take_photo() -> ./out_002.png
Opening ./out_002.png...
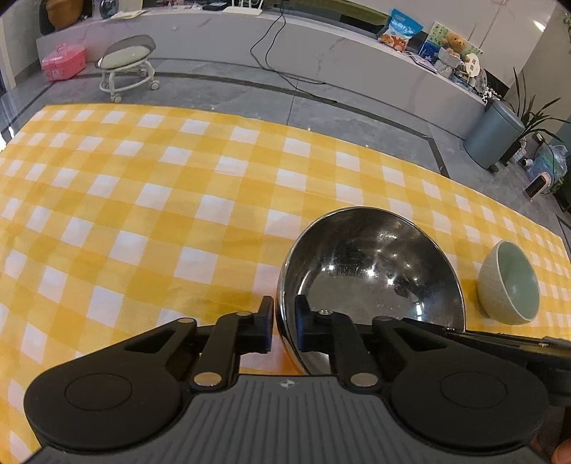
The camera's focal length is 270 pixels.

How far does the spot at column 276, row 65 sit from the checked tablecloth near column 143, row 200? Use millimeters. 1309 mm
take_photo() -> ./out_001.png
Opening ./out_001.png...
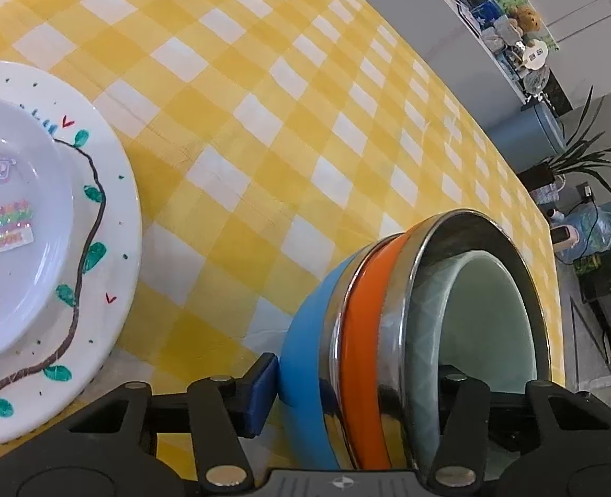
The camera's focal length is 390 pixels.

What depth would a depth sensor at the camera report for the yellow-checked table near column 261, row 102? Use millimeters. 223 mm
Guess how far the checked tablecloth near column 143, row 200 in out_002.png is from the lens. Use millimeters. 220 mm
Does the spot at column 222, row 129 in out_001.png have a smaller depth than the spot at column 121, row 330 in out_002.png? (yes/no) no
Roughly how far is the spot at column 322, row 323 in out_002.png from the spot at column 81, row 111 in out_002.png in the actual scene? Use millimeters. 423 mm
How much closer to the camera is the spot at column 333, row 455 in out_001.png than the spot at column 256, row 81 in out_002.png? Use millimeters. 1031 mm
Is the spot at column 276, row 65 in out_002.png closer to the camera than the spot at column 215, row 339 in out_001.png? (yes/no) no
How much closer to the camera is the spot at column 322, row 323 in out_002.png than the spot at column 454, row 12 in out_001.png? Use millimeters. 1157 mm
